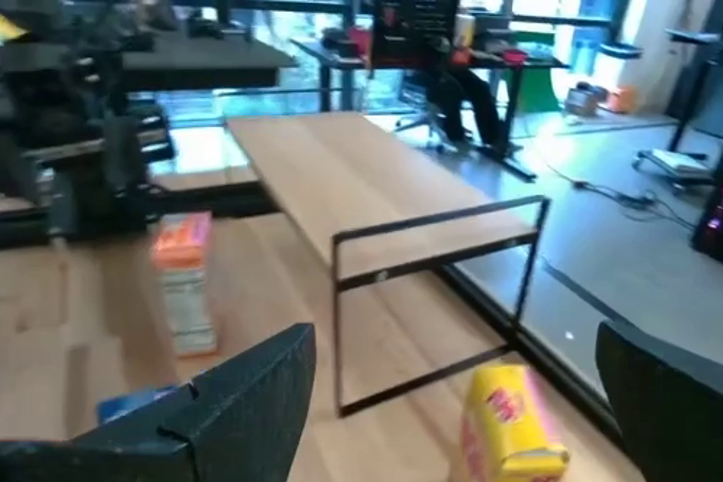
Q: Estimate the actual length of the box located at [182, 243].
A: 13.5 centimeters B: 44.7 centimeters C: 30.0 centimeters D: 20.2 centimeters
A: A
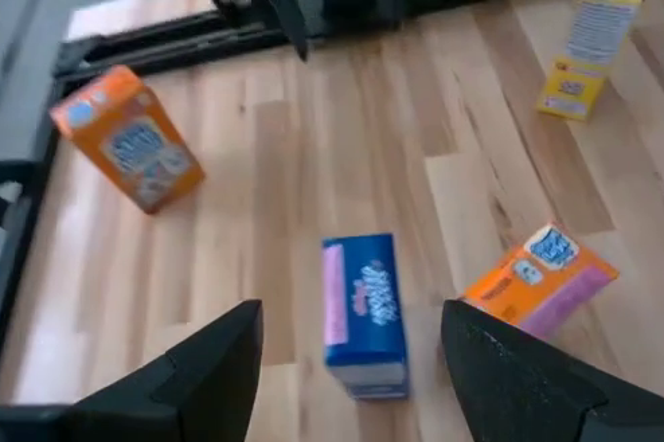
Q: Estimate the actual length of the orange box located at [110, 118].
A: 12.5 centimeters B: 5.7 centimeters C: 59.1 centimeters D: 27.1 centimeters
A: A
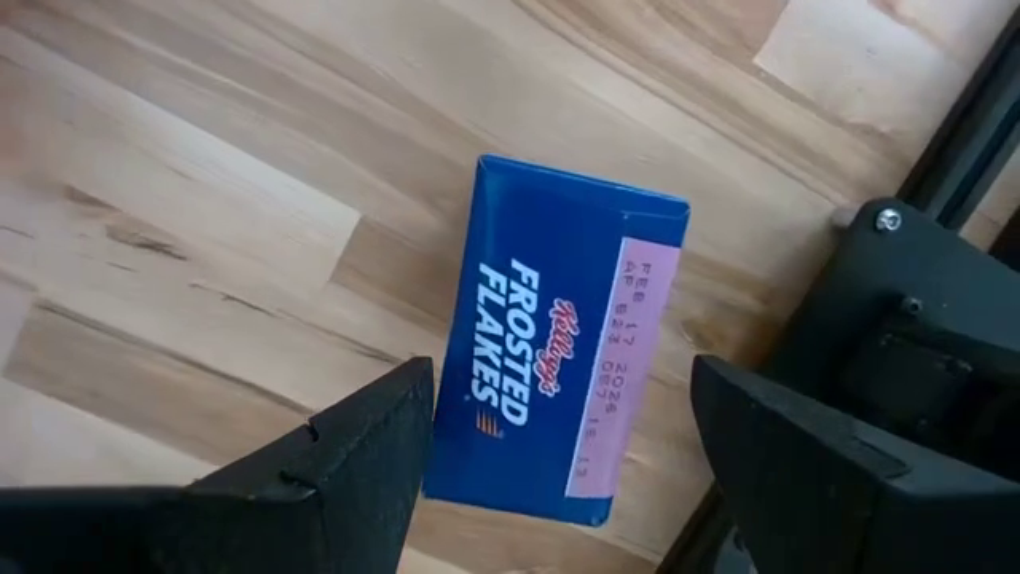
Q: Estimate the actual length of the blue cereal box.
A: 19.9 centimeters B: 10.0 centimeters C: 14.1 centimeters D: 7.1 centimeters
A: D
